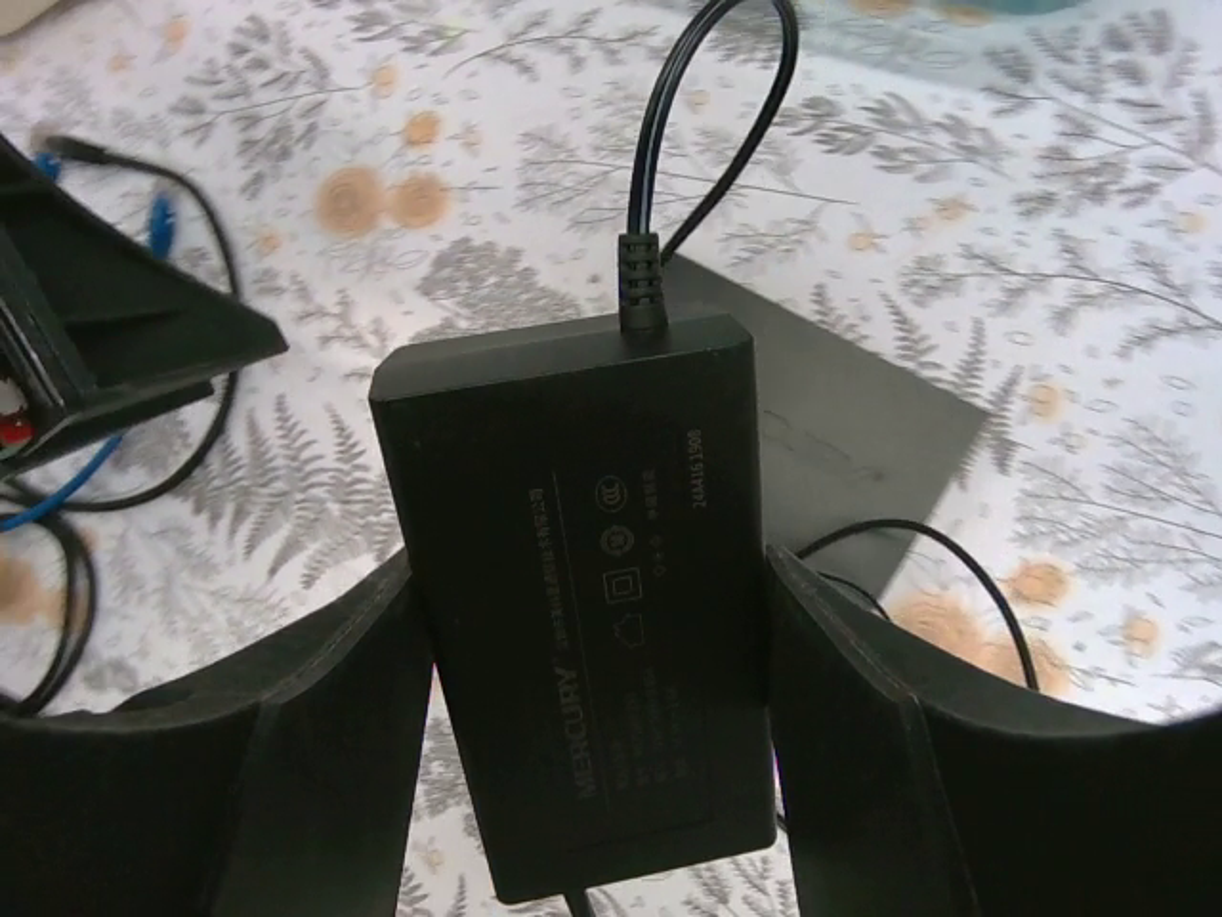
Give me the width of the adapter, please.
57 mm
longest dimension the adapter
106 mm
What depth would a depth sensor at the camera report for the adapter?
117 mm
